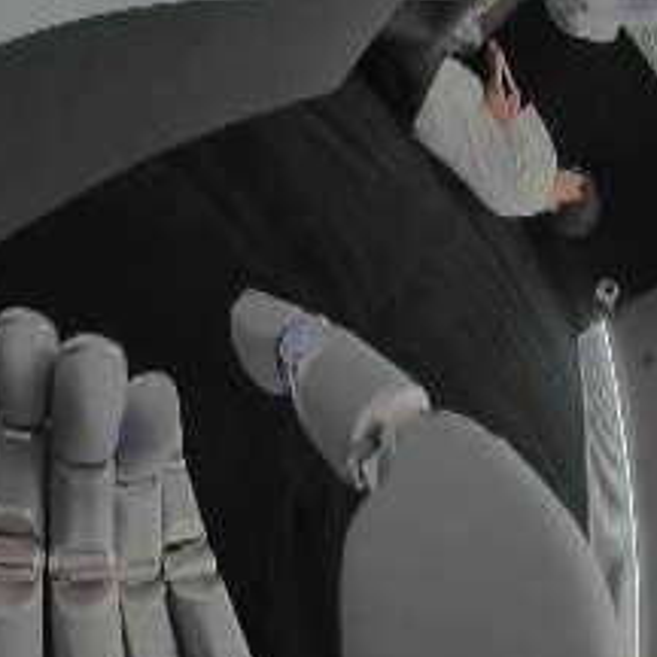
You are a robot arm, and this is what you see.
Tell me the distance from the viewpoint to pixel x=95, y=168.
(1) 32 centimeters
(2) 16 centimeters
1
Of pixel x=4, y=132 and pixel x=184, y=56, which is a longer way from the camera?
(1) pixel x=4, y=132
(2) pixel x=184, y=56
2
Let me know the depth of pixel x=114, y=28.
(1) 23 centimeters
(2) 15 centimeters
1
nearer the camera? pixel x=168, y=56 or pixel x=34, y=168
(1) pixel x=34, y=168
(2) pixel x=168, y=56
1
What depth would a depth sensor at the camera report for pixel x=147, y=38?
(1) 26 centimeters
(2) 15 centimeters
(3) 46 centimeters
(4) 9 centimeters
1
